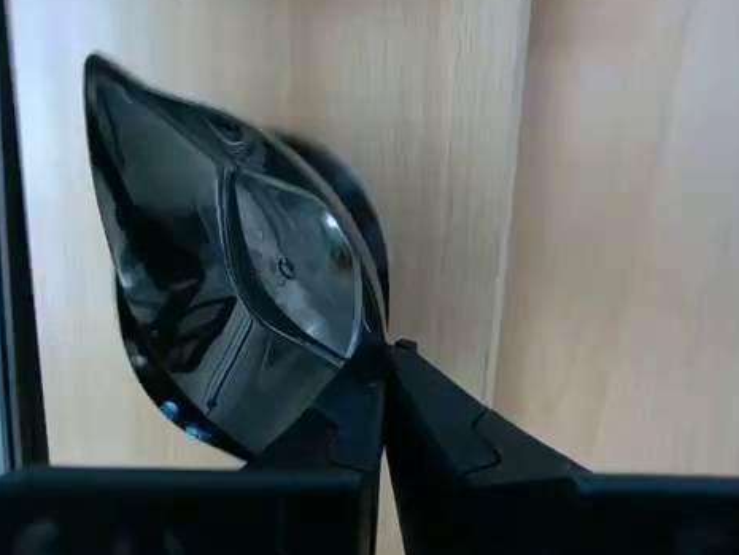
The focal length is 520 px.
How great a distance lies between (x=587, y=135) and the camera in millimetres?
150

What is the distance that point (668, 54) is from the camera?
0.140 meters

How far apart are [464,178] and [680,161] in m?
0.056

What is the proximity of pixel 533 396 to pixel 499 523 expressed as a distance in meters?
0.126

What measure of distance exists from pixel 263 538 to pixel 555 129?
0.146 m

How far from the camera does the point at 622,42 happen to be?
14.3cm

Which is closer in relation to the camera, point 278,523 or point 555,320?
point 278,523

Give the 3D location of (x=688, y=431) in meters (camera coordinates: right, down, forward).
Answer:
(0.089, 0.043, 0.150)

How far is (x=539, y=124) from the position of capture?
0.154 meters

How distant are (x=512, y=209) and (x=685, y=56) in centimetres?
5.7

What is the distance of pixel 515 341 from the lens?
0.165m

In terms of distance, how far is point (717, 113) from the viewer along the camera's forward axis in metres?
0.138

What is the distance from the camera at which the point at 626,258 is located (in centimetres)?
15.1

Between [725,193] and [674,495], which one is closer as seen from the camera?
[674,495]

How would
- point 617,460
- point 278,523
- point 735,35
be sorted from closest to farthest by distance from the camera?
point 278,523 < point 735,35 < point 617,460

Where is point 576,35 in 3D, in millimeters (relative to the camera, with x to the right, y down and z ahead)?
(57, -67, 147)

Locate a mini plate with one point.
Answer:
(239,314)

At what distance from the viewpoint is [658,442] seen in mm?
153
